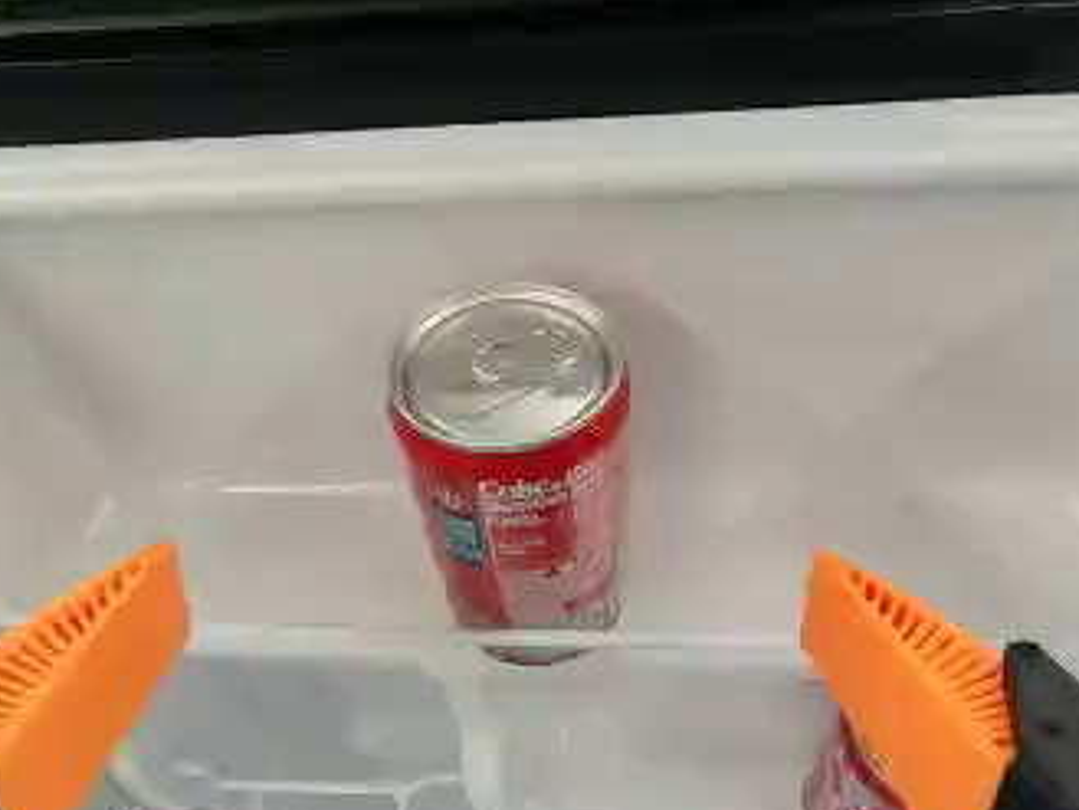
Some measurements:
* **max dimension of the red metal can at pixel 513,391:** 0.090 m.
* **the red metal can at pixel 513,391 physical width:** 0.049 m.
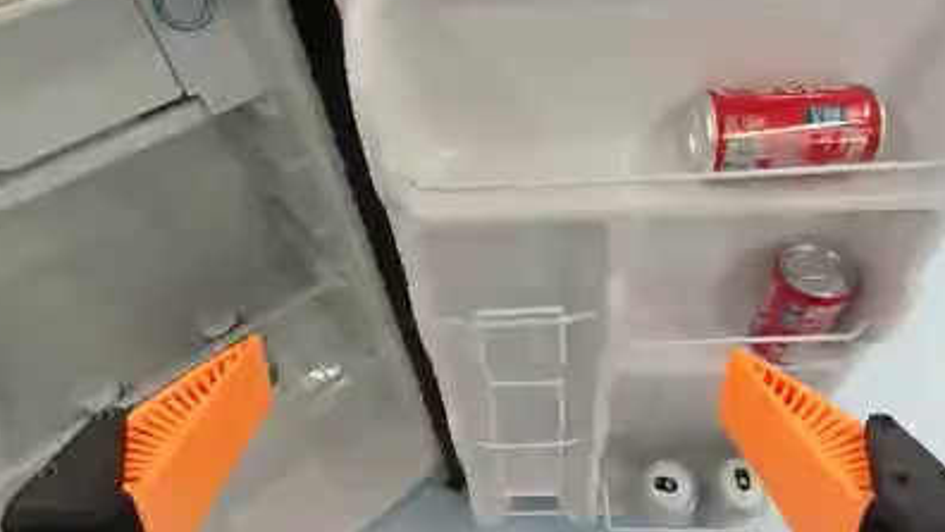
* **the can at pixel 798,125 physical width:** 0.047 m.
